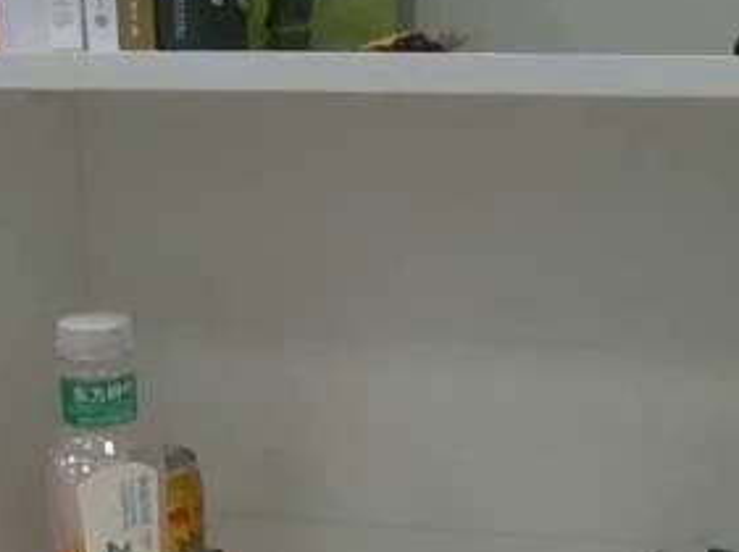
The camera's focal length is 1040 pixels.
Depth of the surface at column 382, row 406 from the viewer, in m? Roughly 0.762 m.
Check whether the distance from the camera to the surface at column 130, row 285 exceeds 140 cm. no
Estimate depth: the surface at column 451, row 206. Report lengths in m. Approximately 0.724 m.
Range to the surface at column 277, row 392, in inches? The camera is 30.5 in from the surface at column 277, row 392.
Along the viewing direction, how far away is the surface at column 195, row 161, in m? Close to 0.753 m.
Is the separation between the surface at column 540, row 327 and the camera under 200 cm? yes
